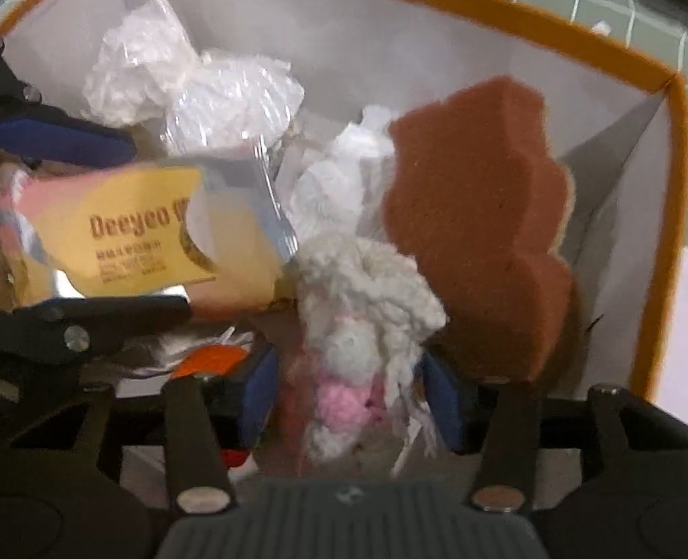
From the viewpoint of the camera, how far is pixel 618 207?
0.625 feet

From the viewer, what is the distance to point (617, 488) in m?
0.06

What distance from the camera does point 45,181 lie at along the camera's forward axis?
0.16m

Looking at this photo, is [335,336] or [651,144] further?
[651,144]

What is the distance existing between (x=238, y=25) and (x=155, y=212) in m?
0.12

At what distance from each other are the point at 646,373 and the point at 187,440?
0.353 feet

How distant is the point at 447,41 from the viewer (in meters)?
0.19

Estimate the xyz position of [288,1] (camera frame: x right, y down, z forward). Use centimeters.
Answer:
(-2.6, -12.8, 20.7)

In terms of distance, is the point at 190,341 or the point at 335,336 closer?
the point at 335,336

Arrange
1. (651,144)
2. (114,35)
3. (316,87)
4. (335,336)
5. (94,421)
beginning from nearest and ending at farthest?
(94,421) → (335,336) → (651,144) → (114,35) → (316,87)

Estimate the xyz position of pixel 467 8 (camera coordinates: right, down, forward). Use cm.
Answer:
(4.8, -10.4, 17.0)

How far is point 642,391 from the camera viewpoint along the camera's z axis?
0.356 ft

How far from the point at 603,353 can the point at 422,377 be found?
0.197 ft

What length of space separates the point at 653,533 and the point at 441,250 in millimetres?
137

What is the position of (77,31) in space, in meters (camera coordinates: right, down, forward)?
(-0.148, -0.132, 0.222)

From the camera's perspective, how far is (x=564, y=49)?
0.16 metres

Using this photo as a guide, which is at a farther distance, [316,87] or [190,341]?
[316,87]

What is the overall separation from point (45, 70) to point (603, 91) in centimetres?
27.0

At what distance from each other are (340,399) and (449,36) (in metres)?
0.15

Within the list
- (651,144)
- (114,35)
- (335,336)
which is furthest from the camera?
(114,35)

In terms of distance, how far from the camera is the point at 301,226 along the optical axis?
224 millimetres

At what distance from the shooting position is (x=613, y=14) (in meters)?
0.31

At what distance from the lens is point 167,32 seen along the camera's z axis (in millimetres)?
212
